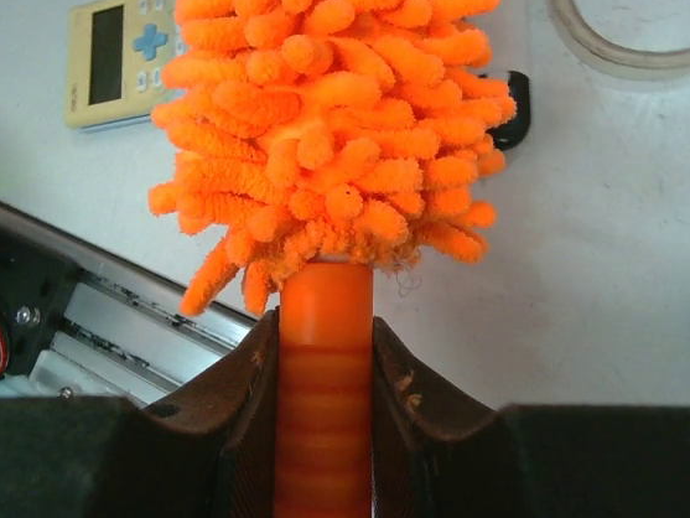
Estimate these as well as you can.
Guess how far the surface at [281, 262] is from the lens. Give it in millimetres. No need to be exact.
121 millimetres

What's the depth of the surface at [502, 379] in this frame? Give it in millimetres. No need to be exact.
213 millimetres

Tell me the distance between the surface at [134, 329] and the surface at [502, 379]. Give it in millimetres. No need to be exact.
189 millimetres

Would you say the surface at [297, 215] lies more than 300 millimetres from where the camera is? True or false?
false

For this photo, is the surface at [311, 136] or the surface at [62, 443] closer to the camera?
the surface at [62, 443]

